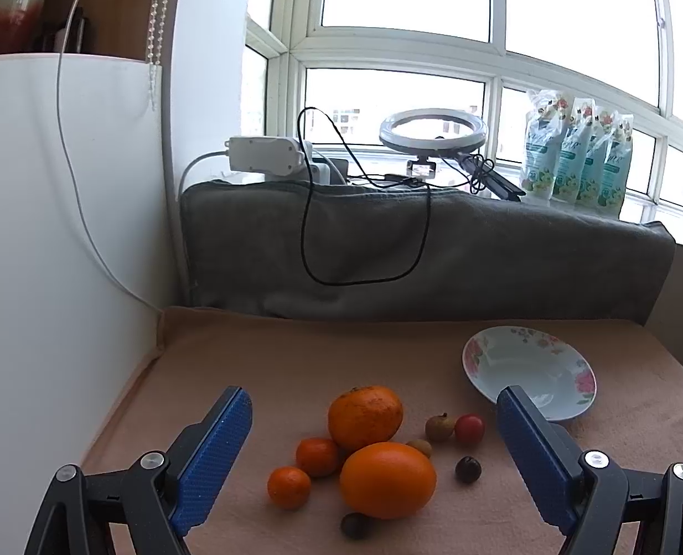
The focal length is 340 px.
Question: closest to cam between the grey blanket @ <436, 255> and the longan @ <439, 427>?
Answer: The longan.

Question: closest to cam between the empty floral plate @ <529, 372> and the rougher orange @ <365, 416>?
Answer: The rougher orange.

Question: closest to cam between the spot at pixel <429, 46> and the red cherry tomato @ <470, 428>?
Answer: The red cherry tomato @ <470, 428>.

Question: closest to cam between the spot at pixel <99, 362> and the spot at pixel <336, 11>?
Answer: The spot at pixel <99, 362>.

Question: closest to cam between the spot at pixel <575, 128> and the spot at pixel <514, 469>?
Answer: The spot at pixel <514, 469>.

